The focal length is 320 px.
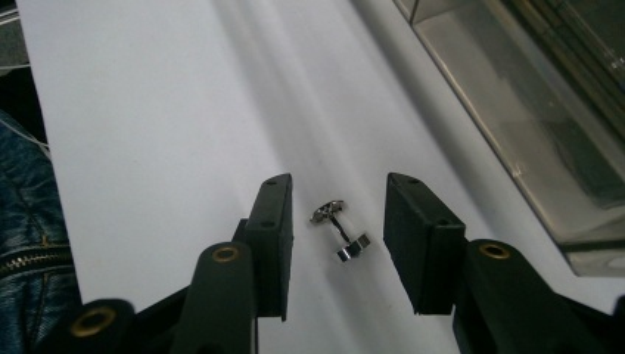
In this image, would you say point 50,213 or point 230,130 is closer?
point 230,130

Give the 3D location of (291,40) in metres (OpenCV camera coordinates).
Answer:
(-0.011, -0.075, 0.177)

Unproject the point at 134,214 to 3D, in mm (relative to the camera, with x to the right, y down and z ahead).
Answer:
(-83, 18, 150)

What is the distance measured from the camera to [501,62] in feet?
0.537

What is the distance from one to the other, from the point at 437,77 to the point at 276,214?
0.434ft

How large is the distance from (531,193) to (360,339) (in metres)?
0.104

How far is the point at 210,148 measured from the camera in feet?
0.521

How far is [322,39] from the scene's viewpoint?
0.177m

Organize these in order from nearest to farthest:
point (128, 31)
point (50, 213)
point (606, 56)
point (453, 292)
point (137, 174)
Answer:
point (453, 292) < point (606, 56) < point (137, 174) < point (128, 31) < point (50, 213)

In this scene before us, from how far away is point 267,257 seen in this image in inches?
2.83

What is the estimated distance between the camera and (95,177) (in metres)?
0.155

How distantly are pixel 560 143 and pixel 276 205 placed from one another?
146 millimetres

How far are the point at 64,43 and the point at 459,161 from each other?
22.1 cm

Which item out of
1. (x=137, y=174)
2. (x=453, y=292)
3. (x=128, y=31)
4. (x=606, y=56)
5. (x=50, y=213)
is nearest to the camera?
(x=453, y=292)

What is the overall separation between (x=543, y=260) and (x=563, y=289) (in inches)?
0.55

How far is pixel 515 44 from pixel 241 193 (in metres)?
0.149

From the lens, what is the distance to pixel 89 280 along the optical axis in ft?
0.465

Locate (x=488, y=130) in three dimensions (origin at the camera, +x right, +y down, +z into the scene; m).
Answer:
(0.088, -0.023, 0.159)

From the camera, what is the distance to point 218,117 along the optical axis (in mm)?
164

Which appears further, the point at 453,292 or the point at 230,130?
the point at 230,130

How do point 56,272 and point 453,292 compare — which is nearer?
point 453,292

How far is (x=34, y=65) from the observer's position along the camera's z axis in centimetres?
17.4

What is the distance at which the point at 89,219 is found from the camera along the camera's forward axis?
15.0 cm
